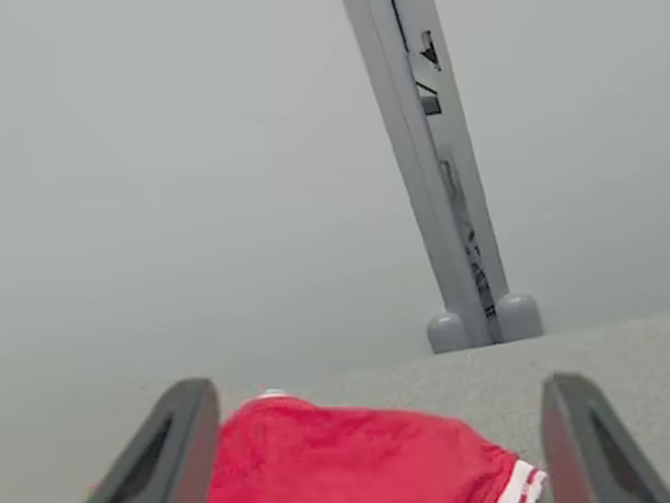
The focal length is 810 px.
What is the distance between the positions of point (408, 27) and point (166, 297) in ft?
1.163

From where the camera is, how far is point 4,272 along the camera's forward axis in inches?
32.99

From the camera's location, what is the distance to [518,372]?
45.4 centimetres

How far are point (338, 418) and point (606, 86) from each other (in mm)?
437

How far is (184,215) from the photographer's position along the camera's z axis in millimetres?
777

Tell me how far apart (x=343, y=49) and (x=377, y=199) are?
0.439 feet

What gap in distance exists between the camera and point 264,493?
0.340 metres

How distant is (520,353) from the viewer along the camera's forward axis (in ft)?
1.571

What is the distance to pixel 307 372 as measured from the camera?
83.3 centimetres

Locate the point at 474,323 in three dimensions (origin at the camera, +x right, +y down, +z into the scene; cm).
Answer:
(13.6, 7.1, 79.1)

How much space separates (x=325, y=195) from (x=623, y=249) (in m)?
0.276

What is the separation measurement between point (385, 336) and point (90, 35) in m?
0.381

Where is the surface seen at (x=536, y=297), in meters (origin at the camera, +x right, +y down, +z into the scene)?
(0.193, 0.044, 0.770)

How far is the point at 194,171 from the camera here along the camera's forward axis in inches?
29.73

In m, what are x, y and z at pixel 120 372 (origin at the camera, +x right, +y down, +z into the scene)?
(-0.232, 0.132, 0.874)

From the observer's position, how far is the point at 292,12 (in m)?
0.678

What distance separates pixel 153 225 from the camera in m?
0.786
